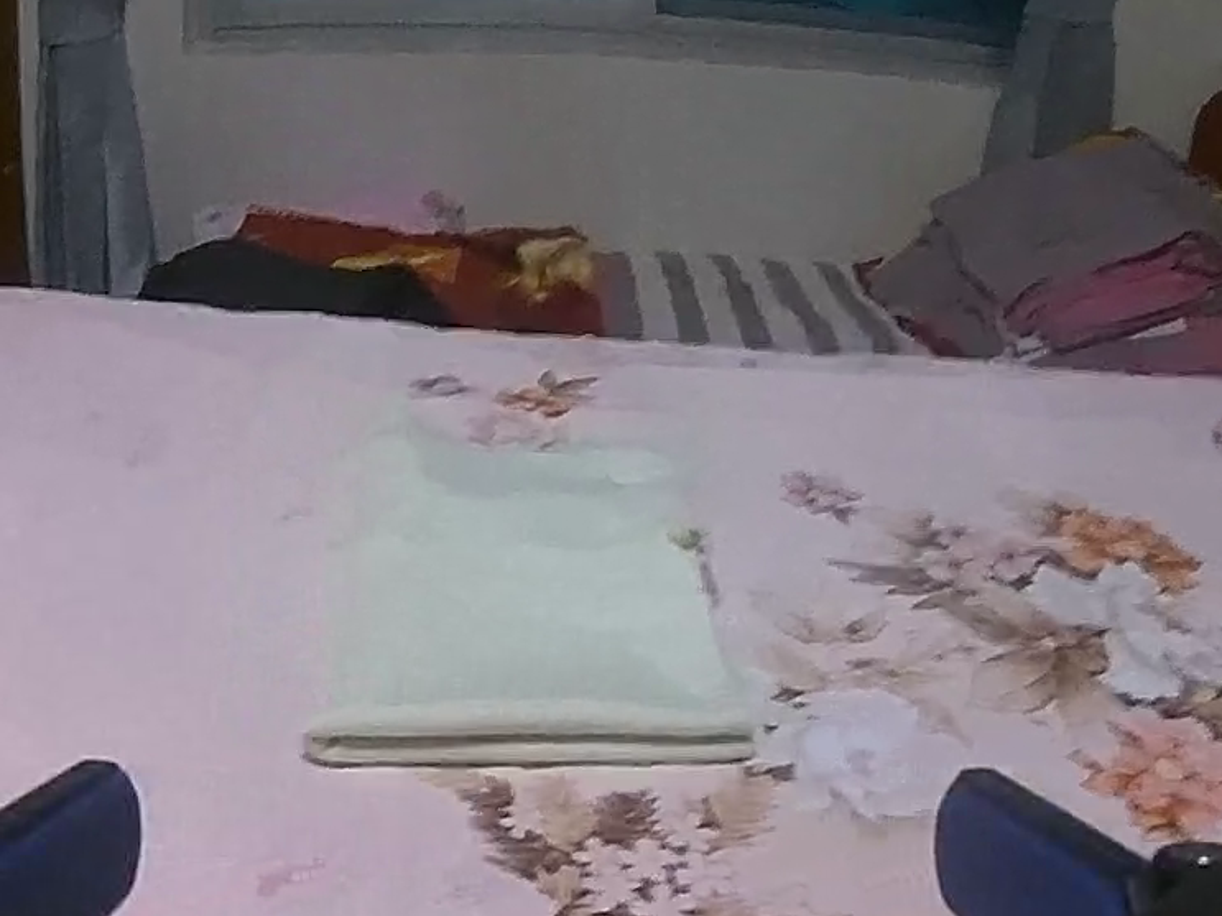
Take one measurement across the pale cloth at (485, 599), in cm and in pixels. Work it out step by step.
Real size: about 16.9 cm
Edge pixels: (330, 594), (709, 608)
Size in pixels = sqrt((709 - 330)^2 + (608 - 594)^2) = 379 px
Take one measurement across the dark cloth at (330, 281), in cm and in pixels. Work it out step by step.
Real size: about 34.4 cm
Edge pixels: (152, 268), (427, 289)
Size in pixels = sqrt((427 - 152)^2 + (289 - 268)^2) = 276 px
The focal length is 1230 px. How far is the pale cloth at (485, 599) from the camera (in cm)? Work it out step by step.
Depth = focal length * real size / size in pixels = 1230 * 16.9 / 379 = 54.8 cm
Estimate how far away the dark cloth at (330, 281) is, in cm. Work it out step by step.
Depth = focal length * real size / size in pixels = 1230 * 34.4 / 276 = 153.3 cm
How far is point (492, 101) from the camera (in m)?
2.140
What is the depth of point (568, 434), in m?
0.754
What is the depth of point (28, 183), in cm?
207.4
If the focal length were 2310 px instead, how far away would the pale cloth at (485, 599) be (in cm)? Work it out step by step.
Depth = focal length * real size / size in pixels = 2310 * 16.9 / 379 = 103.0 cm
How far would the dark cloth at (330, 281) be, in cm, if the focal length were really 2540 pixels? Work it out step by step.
Depth = focal length * real size / size in pixels = 2540 * 34.4 / 276 = 316.6 cm
